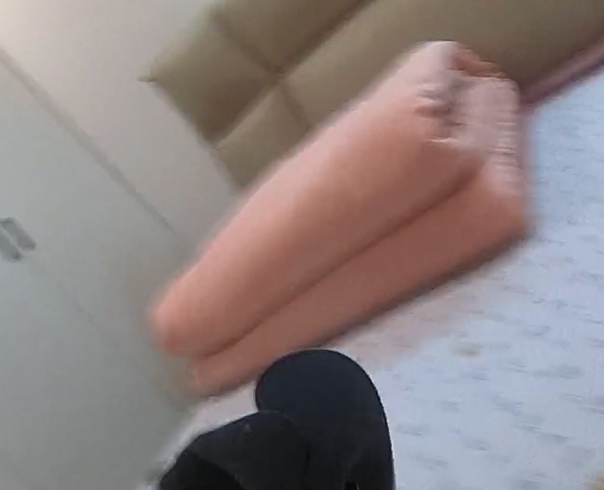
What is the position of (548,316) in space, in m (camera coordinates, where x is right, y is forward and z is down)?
(0.216, 0.468, 0.056)

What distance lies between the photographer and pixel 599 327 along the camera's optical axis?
15.99 inches

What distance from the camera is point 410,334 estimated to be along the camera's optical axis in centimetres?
62.9

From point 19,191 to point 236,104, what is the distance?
2.396 feet

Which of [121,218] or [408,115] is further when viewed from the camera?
[121,218]

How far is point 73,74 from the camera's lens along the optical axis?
166.4 cm

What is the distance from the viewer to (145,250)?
6.082ft

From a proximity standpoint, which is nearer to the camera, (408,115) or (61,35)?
(408,115)

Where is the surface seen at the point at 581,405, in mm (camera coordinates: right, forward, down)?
(196, 354, 104)

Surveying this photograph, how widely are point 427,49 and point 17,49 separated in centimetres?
142.5

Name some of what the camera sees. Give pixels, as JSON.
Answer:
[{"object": "navy cloth", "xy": [323, 399]}]

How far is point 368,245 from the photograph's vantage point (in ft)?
2.334

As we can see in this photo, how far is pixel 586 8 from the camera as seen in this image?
34.77 inches

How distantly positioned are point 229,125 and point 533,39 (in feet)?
2.496

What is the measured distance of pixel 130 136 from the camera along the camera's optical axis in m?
1.753

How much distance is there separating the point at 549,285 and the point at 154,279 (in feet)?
4.973

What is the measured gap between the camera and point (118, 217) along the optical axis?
71.69 inches

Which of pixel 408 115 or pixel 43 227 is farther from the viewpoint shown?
pixel 43 227
